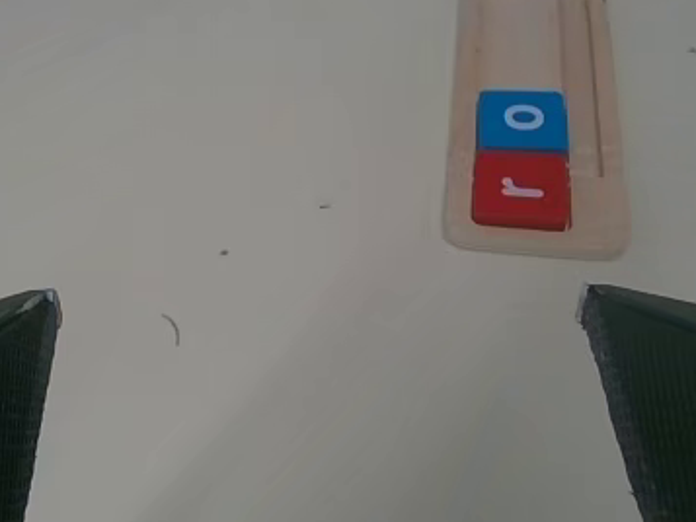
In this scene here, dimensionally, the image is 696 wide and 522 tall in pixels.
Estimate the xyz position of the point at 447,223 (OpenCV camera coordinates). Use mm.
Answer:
(34, -13, 274)

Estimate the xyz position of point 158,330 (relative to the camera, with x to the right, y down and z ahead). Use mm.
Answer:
(-63, 23, 251)

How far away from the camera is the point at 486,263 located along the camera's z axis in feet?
0.86

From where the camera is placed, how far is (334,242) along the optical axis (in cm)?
26.9

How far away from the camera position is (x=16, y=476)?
0.08 meters

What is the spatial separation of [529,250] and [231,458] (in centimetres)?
12.1

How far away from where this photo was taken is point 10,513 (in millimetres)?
79

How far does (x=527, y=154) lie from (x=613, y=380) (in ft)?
0.65

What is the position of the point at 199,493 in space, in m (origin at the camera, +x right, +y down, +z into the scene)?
(-0.042, 0.066, 0.213)

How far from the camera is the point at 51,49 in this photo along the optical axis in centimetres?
35.3

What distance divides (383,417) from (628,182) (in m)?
0.13

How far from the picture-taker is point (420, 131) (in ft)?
0.98

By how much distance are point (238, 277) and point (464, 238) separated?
0.08 metres

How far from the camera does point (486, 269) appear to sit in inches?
10.26

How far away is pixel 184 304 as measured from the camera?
0.845ft

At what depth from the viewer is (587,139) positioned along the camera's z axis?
0.967ft

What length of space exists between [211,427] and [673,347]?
0.17 metres

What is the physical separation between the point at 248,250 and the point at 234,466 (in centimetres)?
8.1
